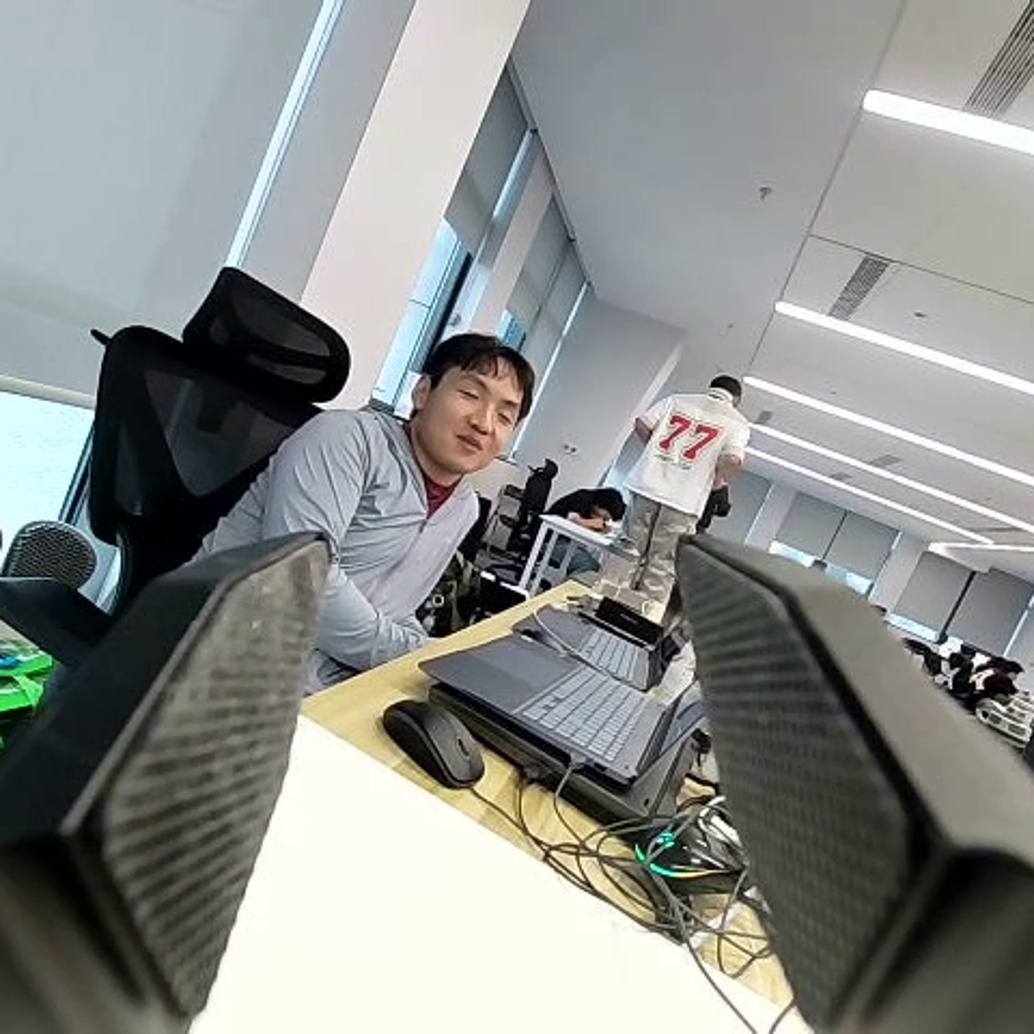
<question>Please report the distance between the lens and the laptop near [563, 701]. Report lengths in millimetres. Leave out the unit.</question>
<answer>779</answer>
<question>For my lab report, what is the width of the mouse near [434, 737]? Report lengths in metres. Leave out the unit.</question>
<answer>0.057</answer>
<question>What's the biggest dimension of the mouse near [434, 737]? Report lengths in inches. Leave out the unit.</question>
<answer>4.0</answer>
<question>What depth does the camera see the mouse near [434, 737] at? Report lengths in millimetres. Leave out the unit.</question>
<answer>582</answer>
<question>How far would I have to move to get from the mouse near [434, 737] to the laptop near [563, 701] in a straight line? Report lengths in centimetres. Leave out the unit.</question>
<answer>23.9</answer>
